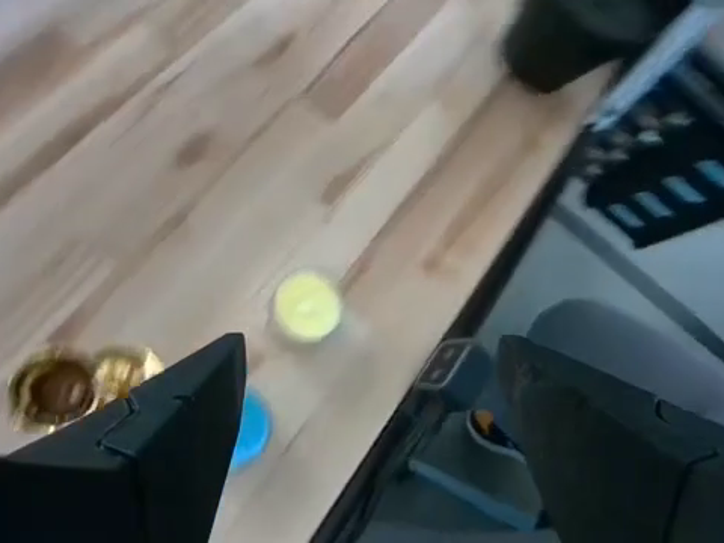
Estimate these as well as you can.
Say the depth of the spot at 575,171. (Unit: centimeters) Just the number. 50.1
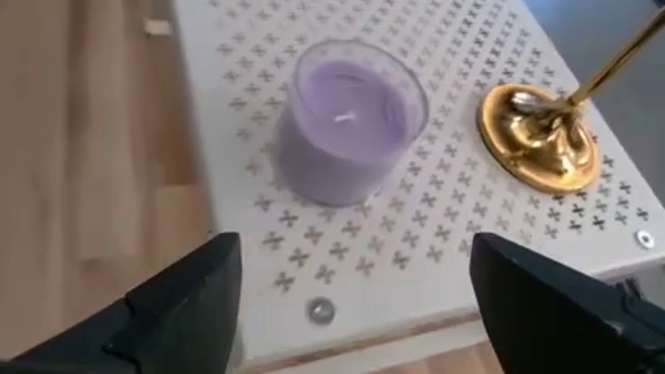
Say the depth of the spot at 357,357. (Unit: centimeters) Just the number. 32.9
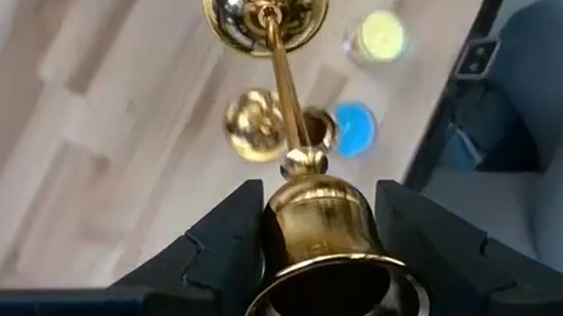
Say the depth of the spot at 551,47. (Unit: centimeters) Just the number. 78.7
